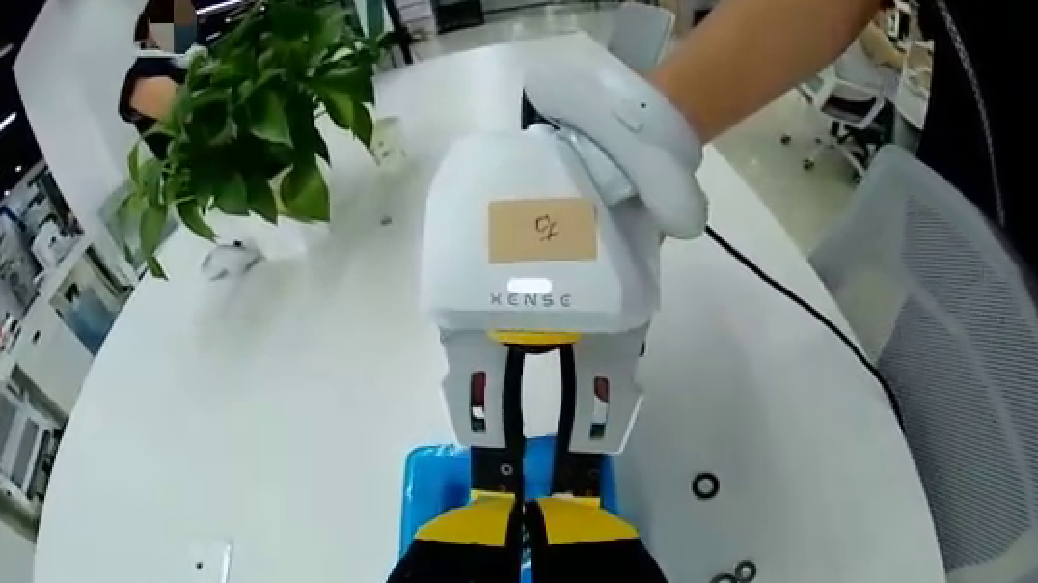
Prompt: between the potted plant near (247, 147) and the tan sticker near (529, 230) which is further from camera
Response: potted plant

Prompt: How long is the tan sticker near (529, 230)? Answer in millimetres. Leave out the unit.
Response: 26

